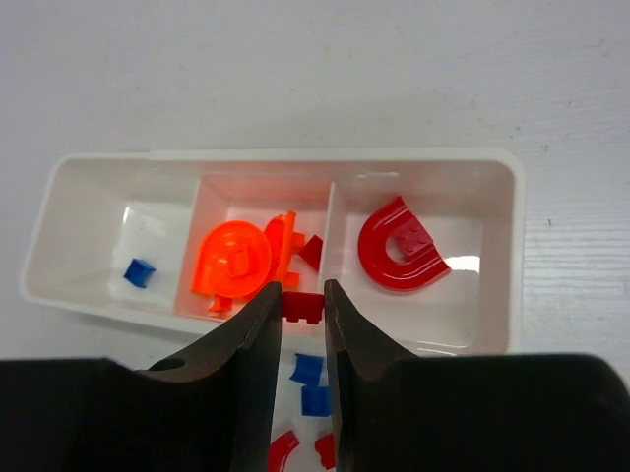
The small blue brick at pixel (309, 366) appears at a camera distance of 0.228 m.
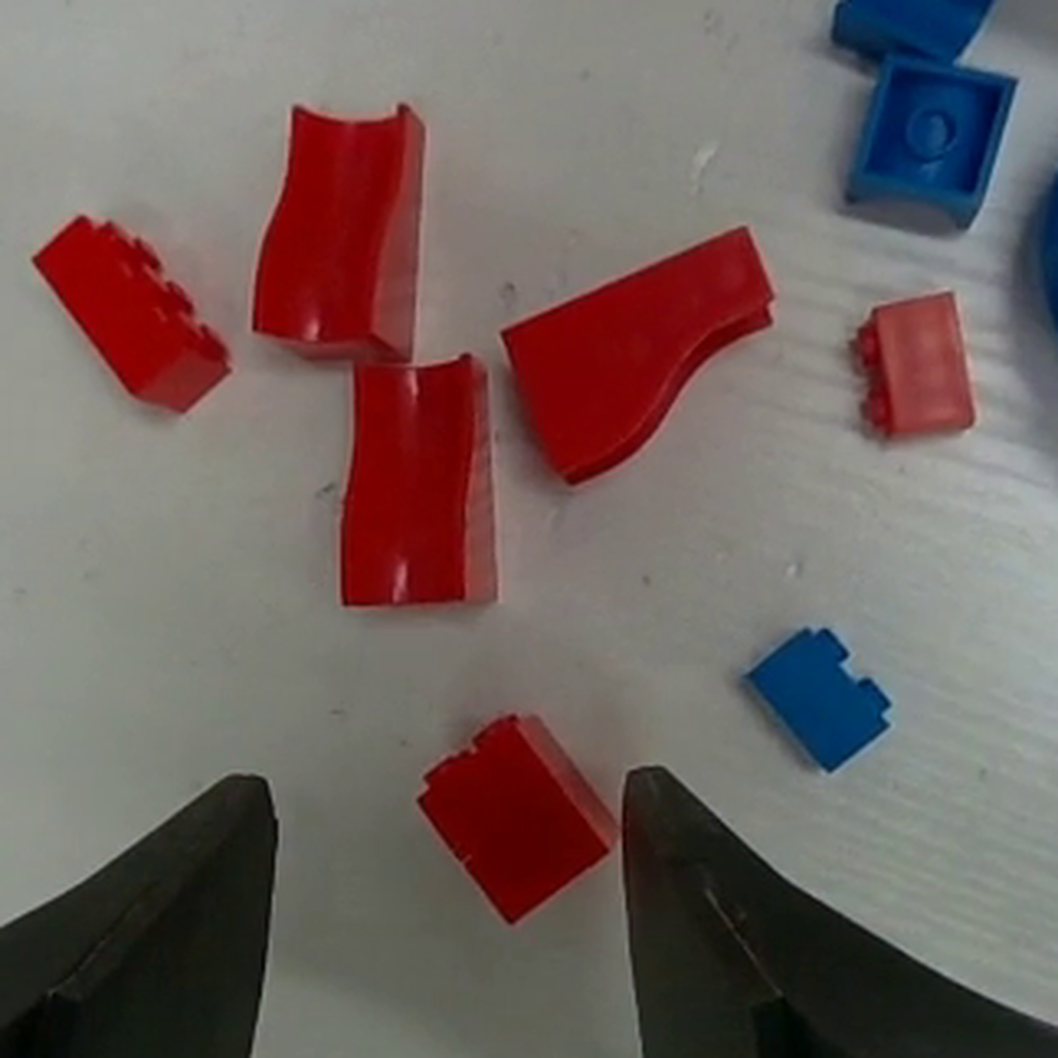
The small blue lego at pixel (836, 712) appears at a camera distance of 0.159 m.
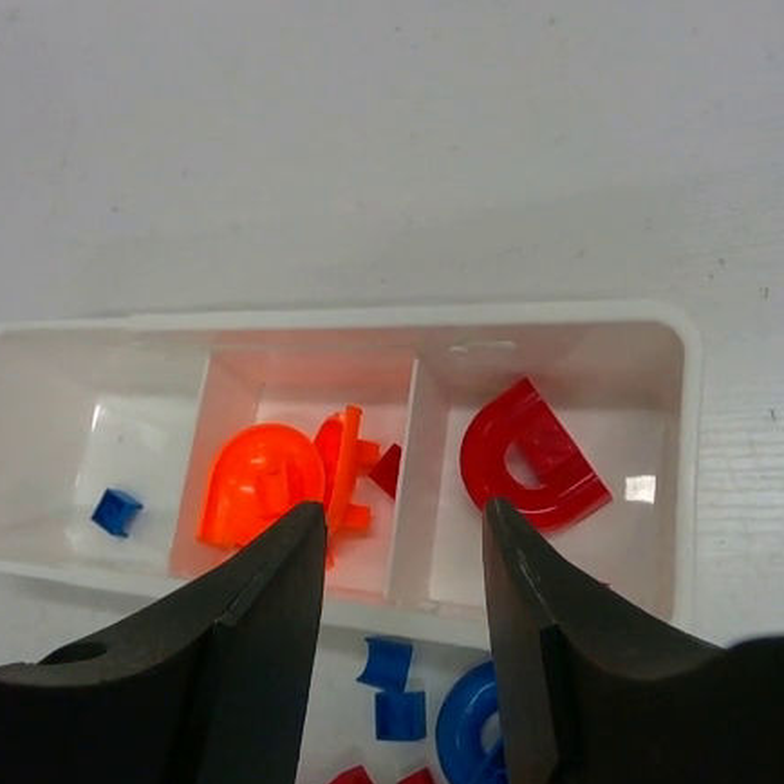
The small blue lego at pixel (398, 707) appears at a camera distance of 0.247 m.
